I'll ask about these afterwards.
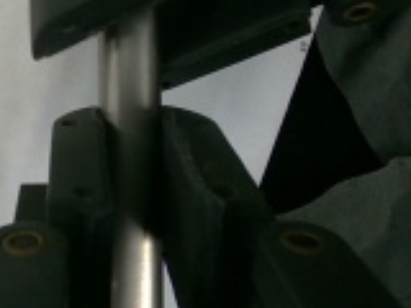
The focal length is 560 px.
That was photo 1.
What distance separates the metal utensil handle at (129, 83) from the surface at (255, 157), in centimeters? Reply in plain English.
From the metal utensil handle at (129, 83) to the surface at (255, 157) it is 8.8 centimeters.
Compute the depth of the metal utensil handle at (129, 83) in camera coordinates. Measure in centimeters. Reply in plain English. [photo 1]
The distance from the camera to the metal utensil handle at (129, 83) is 9.3 centimeters.
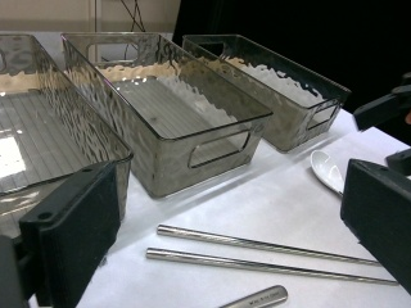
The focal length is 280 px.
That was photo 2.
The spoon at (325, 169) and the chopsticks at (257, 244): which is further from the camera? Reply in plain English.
Between the spoon at (325, 169) and the chopsticks at (257, 244), the one lying at greater depth is the spoon.
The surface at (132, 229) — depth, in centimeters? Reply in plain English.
The distance between the lens and the surface at (132, 229) is 25.0 centimeters.
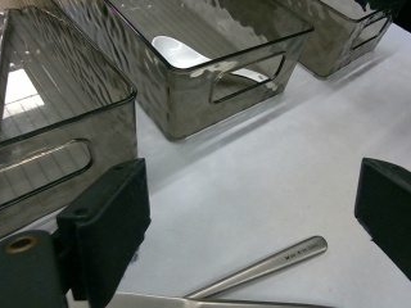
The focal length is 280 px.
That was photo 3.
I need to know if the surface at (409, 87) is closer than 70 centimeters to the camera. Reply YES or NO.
YES
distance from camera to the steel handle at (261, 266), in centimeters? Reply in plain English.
The estimated depth of the steel handle at (261, 266) from the camera is 18.7 centimeters.
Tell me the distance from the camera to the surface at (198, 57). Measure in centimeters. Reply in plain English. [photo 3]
From the lens, the surface at (198, 57) is about 29.5 centimeters away.
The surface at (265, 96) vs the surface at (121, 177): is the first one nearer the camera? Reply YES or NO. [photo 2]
NO
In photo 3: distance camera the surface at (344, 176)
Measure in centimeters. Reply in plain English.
Seen from the camera, the surface at (344, 176) lies at a depth of 24.4 centimeters.
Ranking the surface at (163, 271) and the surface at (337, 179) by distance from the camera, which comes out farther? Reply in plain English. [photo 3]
When the surface at (163, 271) and the surface at (337, 179) are compared by camera distance, the farther is the surface at (337, 179).
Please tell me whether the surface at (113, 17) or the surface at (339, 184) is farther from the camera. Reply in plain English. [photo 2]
Of the surface at (113, 17) and the surface at (339, 184), the more remote from the camera is the surface at (113, 17).
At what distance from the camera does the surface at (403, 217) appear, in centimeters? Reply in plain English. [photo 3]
The image puts the surface at (403, 217) at a depth of 7.1 centimeters.
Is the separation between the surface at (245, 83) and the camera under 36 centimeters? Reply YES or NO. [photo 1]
YES
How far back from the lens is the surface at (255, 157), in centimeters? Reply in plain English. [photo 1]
The depth of the surface at (255, 157) is 17.6 centimeters.
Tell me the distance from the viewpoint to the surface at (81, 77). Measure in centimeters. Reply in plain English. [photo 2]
The surface at (81, 77) appears at a camera distance of 35.0 centimeters.
